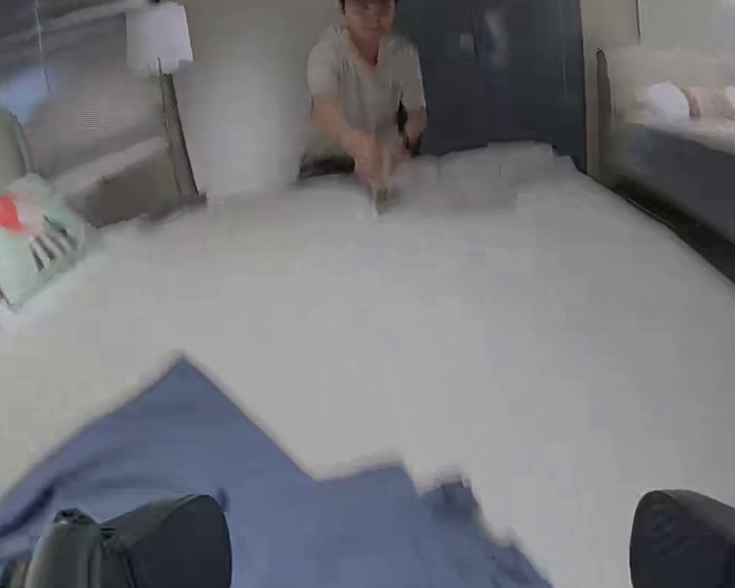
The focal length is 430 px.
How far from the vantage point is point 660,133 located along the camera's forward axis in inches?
69.08

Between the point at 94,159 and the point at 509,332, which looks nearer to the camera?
the point at 509,332

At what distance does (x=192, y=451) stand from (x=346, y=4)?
1267 millimetres

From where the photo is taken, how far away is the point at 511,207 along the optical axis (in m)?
0.791

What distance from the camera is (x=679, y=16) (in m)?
1.983

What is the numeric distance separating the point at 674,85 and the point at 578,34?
724 millimetres

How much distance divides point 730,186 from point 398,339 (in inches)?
65.97

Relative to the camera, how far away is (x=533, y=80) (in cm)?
242.7

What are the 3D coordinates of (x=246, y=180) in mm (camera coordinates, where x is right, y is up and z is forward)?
(-844, 774, 2820)

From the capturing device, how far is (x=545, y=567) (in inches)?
8.43

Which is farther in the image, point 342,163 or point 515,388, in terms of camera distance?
point 342,163

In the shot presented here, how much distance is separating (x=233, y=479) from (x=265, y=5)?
2.871 m

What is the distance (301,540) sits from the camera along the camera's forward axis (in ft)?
0.856

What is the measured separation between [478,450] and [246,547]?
0.190 m

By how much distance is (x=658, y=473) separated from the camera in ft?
0.806

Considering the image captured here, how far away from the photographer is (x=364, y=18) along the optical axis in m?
1.116

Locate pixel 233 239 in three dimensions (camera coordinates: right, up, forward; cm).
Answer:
(-30.5, 12.2, 93.7)

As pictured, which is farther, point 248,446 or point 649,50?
point 649,50

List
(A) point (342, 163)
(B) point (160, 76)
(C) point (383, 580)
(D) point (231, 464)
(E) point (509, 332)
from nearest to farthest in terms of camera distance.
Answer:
(C) point (383, 580) → (D) point (231, 464) → (E) point (509, 332) → (A) point (342, 163) → (B) point (160, 76)

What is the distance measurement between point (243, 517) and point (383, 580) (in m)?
0.121

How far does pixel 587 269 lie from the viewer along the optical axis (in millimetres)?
525

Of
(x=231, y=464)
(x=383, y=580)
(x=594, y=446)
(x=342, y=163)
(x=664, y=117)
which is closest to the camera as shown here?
(x=383, y=580)

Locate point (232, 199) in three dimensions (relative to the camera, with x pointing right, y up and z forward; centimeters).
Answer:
(-43.8, 29.9, 131.8)
